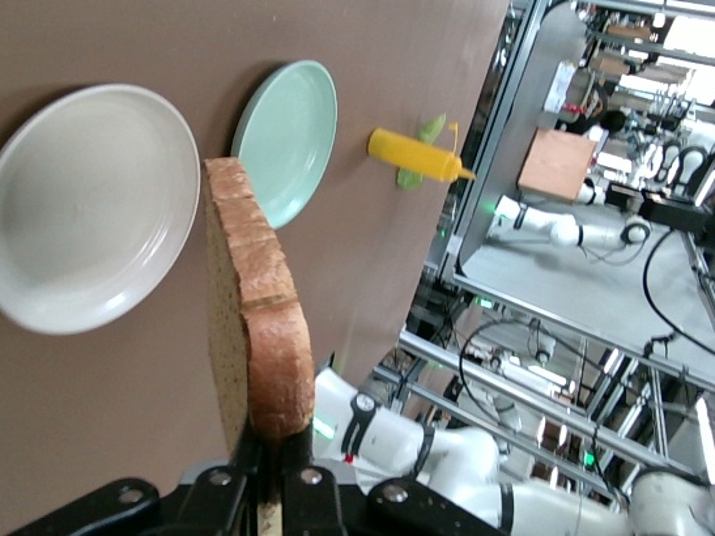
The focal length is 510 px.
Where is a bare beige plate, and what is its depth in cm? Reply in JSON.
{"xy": [83, 207], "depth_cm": 39.0}
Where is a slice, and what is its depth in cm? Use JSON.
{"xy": [260, 319], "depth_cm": 13.7}
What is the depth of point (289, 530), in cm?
9.1
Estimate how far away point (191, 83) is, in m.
0.448
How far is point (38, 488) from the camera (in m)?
0.474
